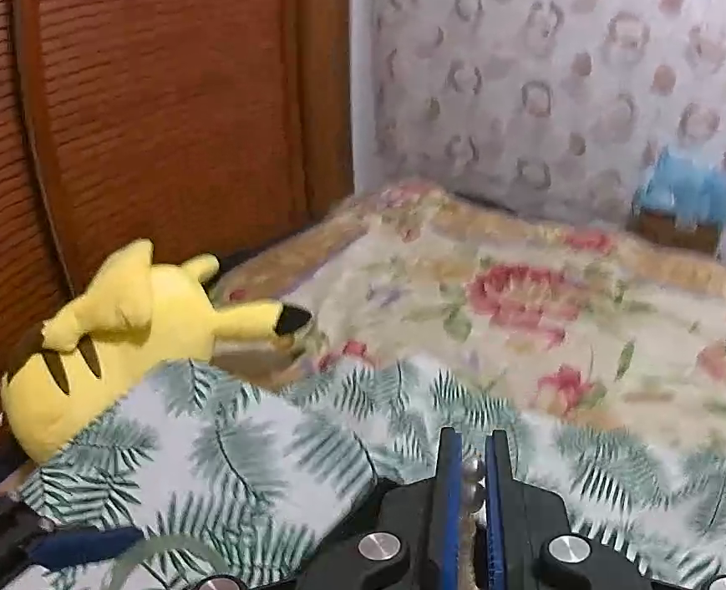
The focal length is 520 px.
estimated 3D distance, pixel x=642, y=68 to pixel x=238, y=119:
142 cm
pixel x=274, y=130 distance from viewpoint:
130 cm
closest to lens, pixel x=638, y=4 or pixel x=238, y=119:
pixel x=238, y=119
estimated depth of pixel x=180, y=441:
42 cm
